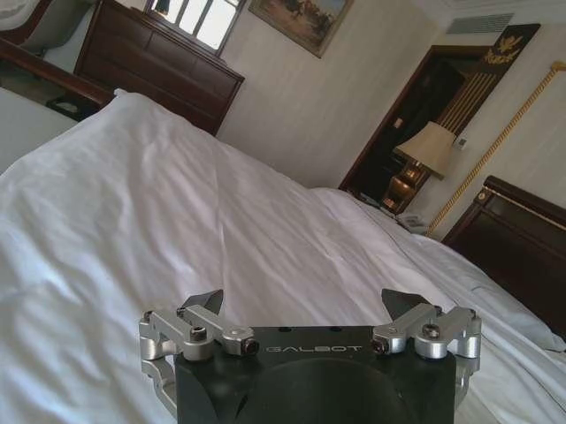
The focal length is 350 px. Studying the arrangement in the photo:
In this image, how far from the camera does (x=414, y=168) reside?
8.982ft

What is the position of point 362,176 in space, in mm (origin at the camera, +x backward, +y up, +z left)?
(-3944, 461, -875)

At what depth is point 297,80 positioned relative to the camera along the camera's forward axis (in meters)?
3.453

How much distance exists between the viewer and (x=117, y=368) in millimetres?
380

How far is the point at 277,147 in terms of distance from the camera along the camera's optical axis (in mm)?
3697

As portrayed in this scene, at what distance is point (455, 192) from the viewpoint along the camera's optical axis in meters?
2.537

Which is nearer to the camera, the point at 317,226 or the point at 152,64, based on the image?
the point at 317,226

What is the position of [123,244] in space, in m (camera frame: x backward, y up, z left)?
(-0.566, -0.044, 0.263)

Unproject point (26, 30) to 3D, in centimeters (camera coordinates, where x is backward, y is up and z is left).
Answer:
(-224.0, 121.0, 166.8)

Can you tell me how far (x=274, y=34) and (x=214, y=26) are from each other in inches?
21.72

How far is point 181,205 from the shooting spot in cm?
80.9

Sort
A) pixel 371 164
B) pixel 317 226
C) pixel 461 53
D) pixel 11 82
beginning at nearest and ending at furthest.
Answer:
pixel 317 226
pixel 11 82
pixel 461 53
pixel 371 164

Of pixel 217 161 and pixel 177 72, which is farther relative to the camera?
pixel 177 72

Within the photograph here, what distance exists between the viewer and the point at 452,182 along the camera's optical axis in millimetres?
2597

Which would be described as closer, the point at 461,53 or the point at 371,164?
the point at 461,53

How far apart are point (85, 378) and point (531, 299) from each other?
218.5 centimetres

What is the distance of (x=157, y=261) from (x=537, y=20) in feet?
10.447

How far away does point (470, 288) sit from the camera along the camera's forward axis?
1579 mm

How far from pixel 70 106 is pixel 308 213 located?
220.4 cm

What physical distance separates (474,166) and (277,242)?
211.7 cm

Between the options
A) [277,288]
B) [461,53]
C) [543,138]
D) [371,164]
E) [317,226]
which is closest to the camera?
[277,288]

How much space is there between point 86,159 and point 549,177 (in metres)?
2.323

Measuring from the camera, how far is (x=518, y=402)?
2.516ft
